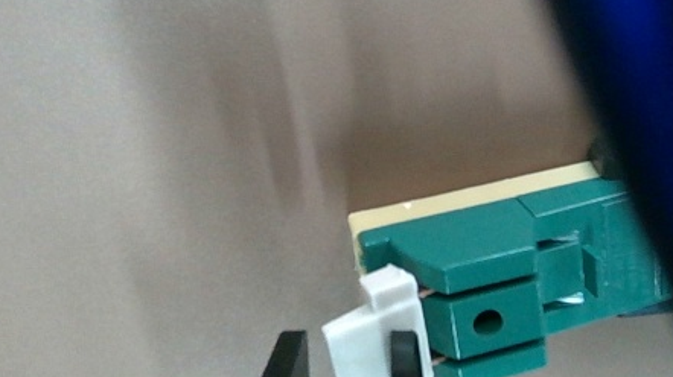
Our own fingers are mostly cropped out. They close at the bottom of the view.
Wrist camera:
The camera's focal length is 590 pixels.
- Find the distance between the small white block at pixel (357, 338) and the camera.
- About 6.1 inches
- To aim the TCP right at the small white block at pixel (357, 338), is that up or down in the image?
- Up
